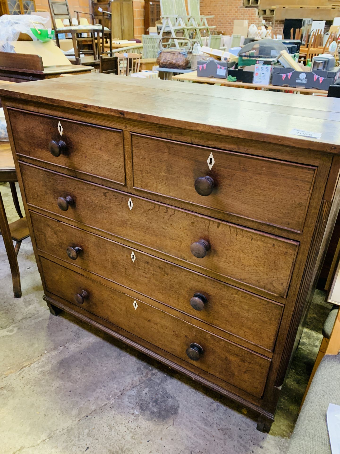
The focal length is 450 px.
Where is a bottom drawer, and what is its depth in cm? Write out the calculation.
Pixel: (160, 329)
Edges: (42, 268), (265, 380)
Span in the image = √((265 − 42)² + (380 − 268)²) = 250 px
True span ≈ 90.0 cm
Distance from the camera = focal length × true span ÷ span in the image = 450 × 90.0 ÷ 250 = 162.0 cm
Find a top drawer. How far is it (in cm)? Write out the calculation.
Pixel: (228, 177)
Edges: (133, 158), (308, 200)
Span in the image = √((308 − 133)² + (200 − 158)²) = 180 px
True span ≈ 52.5 cm
Distance from the camera = focal length × true span ÷ span in the image = 450 × 52.5 ÷ 180 = 131.2 cm
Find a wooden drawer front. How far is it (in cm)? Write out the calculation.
Pixel: (170, 229)
Edges: (25, 181), (290, 270)
Span in the image = √((290 − 25)² + (270 − 181)²) = 280 px
True span ≈ 89.8 cm
Distance from the camera = focal length × true span ÷ span in the image = 450 × 89.8 ÷ 280 = 144.3 cm
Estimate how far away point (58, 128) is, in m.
1.523
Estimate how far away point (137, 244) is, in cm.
154.9
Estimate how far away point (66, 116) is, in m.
1.491
